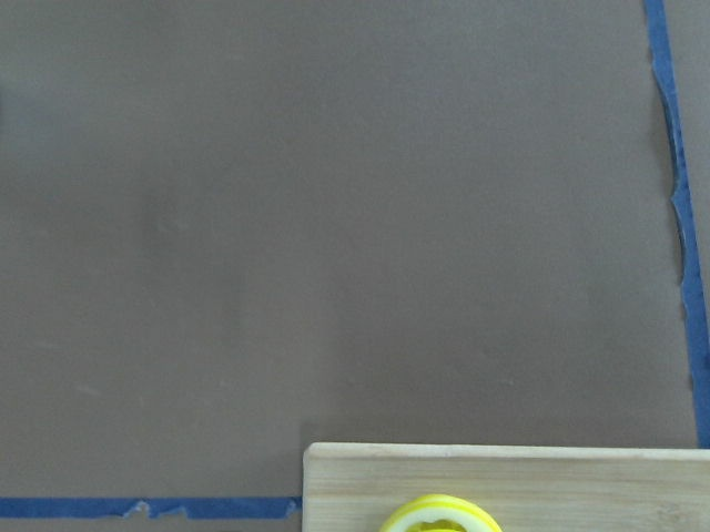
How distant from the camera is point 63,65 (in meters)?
0.298

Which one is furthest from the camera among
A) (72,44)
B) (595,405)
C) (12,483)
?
(72,44)

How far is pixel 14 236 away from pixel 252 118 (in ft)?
0.486

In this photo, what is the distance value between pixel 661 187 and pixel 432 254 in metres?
0.118

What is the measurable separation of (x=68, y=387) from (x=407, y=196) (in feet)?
0.670

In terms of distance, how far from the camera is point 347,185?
27.1cm

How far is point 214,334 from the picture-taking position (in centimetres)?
26.6

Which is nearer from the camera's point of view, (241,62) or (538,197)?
(538,197)

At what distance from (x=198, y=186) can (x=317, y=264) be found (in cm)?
7.9

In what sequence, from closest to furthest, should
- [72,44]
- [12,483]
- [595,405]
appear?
[595,405]
[12,483]
[72,44]

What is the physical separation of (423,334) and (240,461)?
11.1 cm

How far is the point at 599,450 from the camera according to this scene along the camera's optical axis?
229 millimetres

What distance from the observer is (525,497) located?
22.5cm

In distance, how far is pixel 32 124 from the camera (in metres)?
0.294

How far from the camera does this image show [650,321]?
0.809 feet

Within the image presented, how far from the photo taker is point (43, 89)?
11.70 inches

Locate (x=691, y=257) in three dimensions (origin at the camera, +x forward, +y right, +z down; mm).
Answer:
(249, 163, -3)

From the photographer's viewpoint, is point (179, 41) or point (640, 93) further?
point (179, 41)

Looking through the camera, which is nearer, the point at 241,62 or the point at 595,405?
the point at 595,405

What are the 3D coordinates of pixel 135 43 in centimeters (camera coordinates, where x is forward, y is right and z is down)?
(29.6, -12.7, -12.8)

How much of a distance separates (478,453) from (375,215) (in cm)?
12.5

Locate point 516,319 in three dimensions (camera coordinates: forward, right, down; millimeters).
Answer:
(253, 79, 27)

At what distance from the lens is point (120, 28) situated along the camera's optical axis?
0.298 metres
